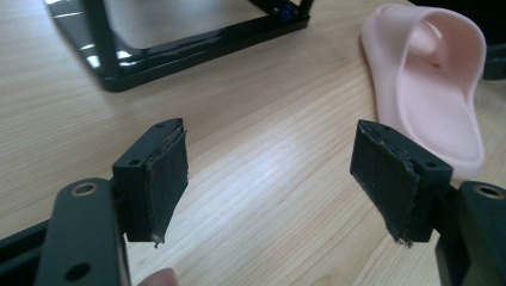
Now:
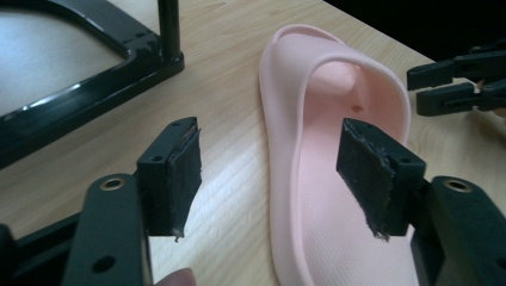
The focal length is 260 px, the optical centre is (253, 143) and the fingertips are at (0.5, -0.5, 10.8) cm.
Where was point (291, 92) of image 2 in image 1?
[396, 40]
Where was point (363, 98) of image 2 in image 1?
[442, 57]
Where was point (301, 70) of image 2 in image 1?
[406, 25]
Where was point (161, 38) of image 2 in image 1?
[300, 4]
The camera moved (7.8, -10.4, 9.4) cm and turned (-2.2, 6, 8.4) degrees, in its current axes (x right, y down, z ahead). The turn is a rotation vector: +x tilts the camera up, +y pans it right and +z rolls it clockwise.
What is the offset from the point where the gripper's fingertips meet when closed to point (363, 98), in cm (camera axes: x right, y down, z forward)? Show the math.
Match in image 1: (442, 57)
Lens distortion: small
Corrected for the turn = (442, 57) rotated by (2.2, -6, -8.4) degrees = (392, 28)
Disparity in y = 28 − 98 = -70 px
Pixels from centre = 28 − 143 = -115 px
Depth = (focal length × move down − pixels from centre × move ahead) / disparity = (260 × (-10.4) − (-115) × 9.4) / (-70) = (-2704 − (-1081)) / (-70) = -1623 / (-70) = 23.2 cm
Right of the camera = (x − centre x) × depth / focal length = (363 − 253) × 23.2 / 260 = 9.8 cm
Down from the camera = (y − centre y) × depth / focal length = (98 − 143) × 23.2 / 260 = -4.0 cm
Offset = (right, down, depth) − fingertips = (9.8, -4.0, 23.2) − (0.5, -0.5, 10.8) = (9.3, -3.5, 12.4) cm
Is that point where the fingertips would close? no
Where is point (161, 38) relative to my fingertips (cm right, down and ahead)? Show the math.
Match in image 1: (300, 4)
Lens distortion: small
Corrected for the turn = (300, 4) rotated by (2.2, -6, -8.4) degrees = (251, -11)
Disparity in x = 251 − 161 = 90 px
Pixels from centre = 251 − 253 = -2 px
Depth = (focal length × move right − pixels from centre × move ahead) / disparity = (260 × 7.8 − (-2) × 9.4) / 90 = (2028 − (-18.8)) / 90 = 2046.8 / 90 = 22.7 cm
Right of the camera = (x − centre x) × depth / focal length = (161 − 253) × 22.7 / 260 = -8.0 cm
Down from the camera = (y − centre y) × depth / focal length = (38 − 143) × 22.7 / 260 = -9.2 cm
Offset = (right, down, depth) − fingertips = (-8.0, -9.2, 22.7) − (0.5, -0.5, 10.8) = (-8.5, -8.7, 11.9) cm
Is that point where the fingertips would close? no
